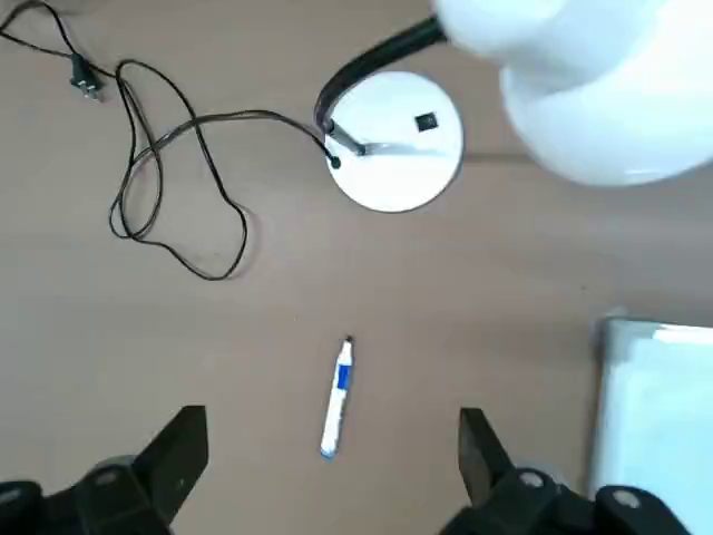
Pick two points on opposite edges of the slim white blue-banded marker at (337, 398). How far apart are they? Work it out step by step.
Real span ≈ 13.4 cm
Endpoints: (327, 457), (349, 336)
Apparent span = √((349 − 327)² + (457 − 336)²) = 123 px
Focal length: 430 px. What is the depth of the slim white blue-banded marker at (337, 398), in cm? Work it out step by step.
Depth = focal length × real span ÷ apparent span = 430 × 13.4 ÷ 123 = 46.8 cm
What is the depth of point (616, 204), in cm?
41.9
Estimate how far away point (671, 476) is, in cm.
42.3
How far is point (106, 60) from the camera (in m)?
0.482
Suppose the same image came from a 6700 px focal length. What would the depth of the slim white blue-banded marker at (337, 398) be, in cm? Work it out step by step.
Depth = focal length × real span ÷ apparent span = 6700 × 13.4 ÷ 123 = 729.9 cm
